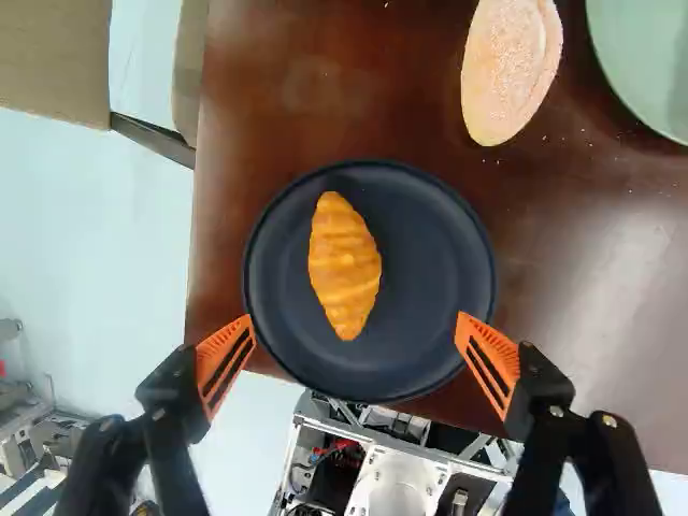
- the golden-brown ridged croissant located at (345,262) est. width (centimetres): 6.5
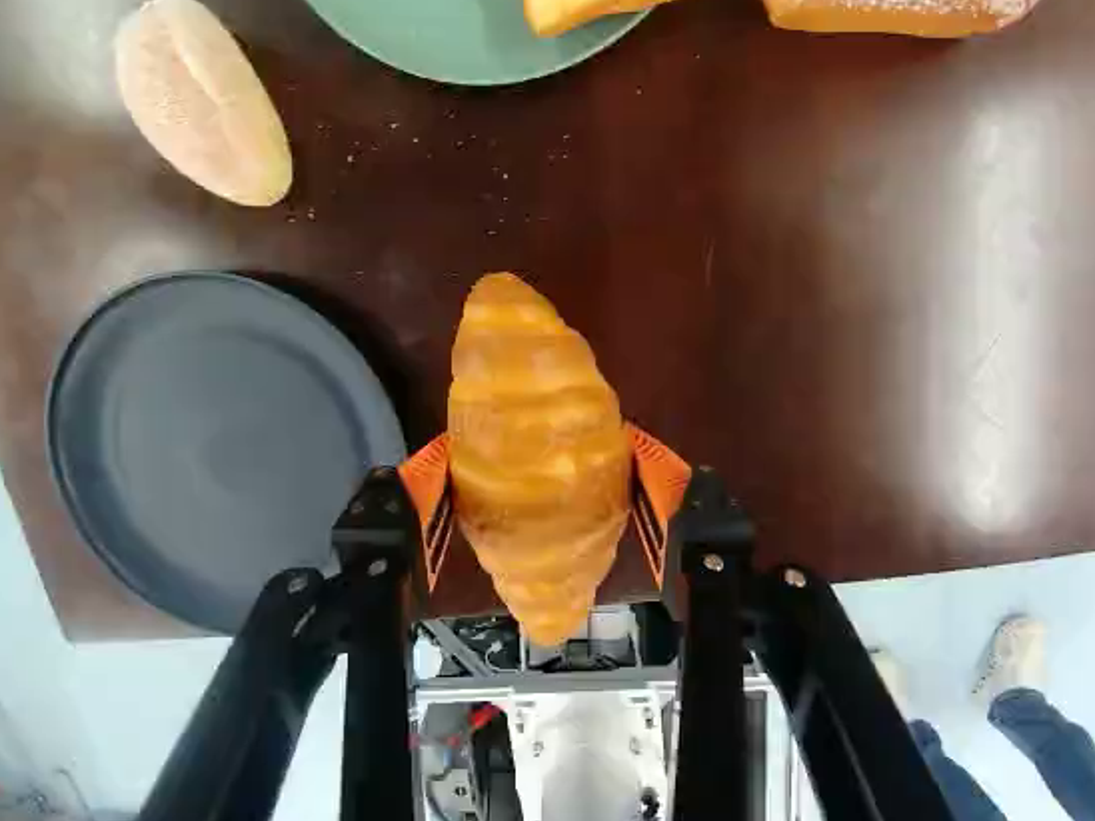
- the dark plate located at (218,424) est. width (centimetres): 21.9
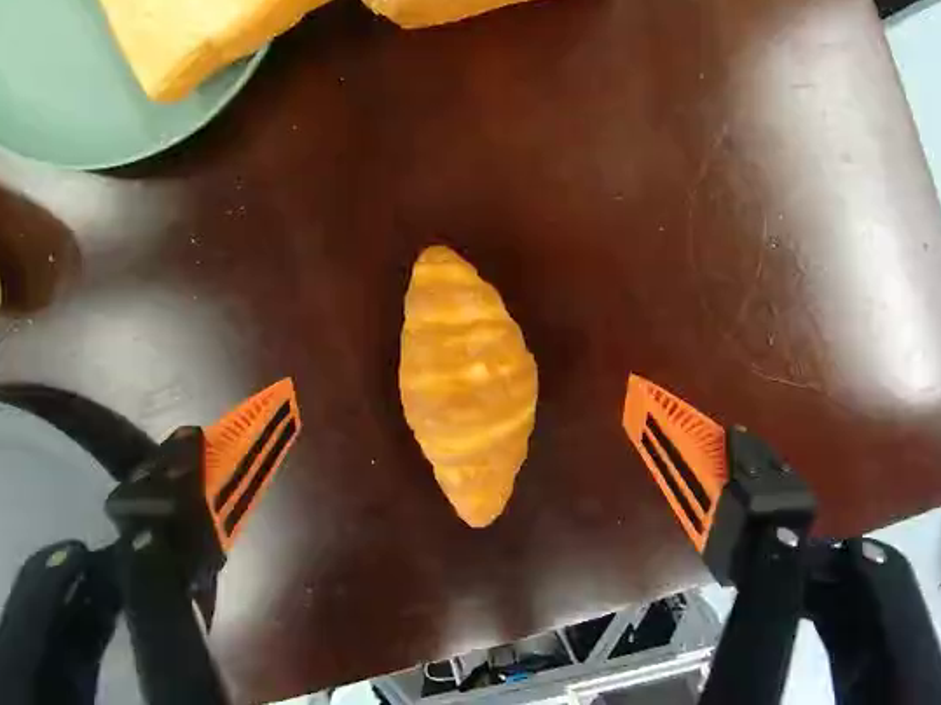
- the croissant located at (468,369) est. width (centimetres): 6.6
